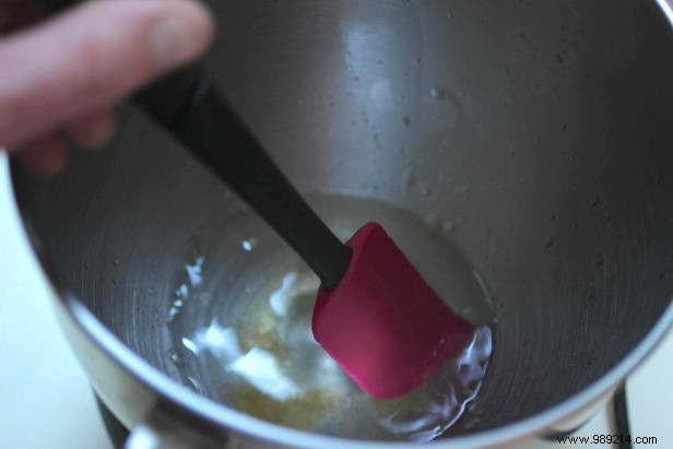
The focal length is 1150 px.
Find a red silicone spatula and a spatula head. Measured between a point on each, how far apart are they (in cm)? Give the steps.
Red silicone spatula: pixel (350, 274), depth ~ 50.6 cm
Spatula head: pixel (387, 319), depth ~ 51.5 cm
Difference in the image plane ~ 2.6 cm
Depth difference = 51.5 - 50.6 = 0.9 cm
Straight-line distance = sqrt(difference in the image plane**2 + depth difference**2) = sqrt(2.6**2 + 0.9**2) = 2.8 cm
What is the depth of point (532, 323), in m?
0.517
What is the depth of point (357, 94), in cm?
57.9
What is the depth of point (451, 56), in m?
0.550
